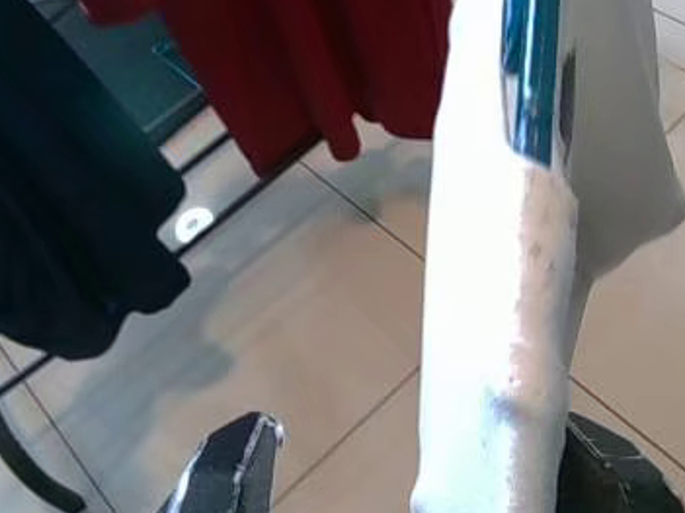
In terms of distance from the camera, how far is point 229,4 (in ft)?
2.90

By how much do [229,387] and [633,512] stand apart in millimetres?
1055

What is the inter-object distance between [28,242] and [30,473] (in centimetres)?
35.7

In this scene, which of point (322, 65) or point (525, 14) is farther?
point (322, 65)

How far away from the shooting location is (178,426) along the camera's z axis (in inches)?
42.82

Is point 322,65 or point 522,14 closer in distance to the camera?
point 522,14

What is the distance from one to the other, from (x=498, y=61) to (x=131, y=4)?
0.84 metres

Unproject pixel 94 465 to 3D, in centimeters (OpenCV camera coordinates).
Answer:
(-34.9, 29.3, 108.4)

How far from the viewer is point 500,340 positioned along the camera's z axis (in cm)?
8.0

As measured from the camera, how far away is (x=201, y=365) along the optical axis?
113.5cm

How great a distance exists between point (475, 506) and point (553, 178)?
0.122ft

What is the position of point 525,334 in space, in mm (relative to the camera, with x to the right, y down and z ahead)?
(18, 8, 79)

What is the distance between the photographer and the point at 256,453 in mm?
93

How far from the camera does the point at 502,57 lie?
0.333 ft

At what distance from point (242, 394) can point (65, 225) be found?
409mm

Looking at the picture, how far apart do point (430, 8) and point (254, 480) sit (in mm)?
878

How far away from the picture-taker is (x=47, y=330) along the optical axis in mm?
799

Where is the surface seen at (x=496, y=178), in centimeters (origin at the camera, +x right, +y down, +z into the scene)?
(1.8, -0.9, 9.2)

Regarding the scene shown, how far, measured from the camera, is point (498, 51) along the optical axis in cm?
10.3

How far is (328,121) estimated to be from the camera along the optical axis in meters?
1.01
